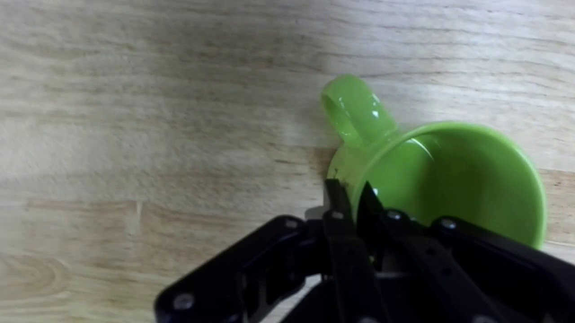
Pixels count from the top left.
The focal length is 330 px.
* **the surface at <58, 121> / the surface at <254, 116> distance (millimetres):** 141
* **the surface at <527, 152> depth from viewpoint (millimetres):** 232
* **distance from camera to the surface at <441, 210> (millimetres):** 212
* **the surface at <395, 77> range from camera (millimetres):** 227
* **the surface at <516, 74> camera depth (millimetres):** 225
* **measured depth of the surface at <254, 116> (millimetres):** 233
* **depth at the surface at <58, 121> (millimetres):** 237
